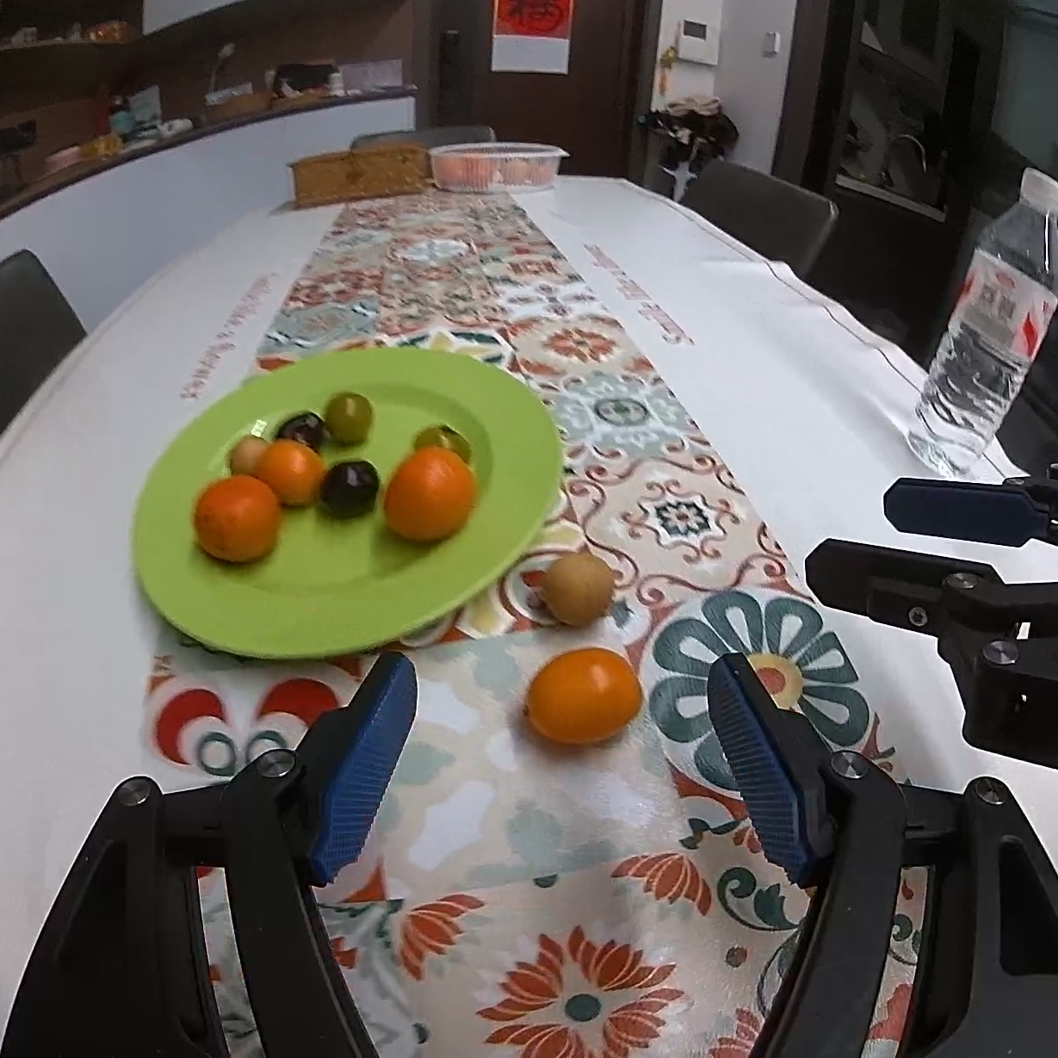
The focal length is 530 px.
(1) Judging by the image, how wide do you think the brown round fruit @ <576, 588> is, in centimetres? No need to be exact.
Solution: Close to 3 centimetres.
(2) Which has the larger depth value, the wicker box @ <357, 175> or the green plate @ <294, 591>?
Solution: My answer is the wicker box.
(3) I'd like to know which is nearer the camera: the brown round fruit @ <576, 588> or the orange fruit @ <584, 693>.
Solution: The orange fruit.
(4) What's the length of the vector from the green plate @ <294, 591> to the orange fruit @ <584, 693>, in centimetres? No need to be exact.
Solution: Close to 12 centimetres.
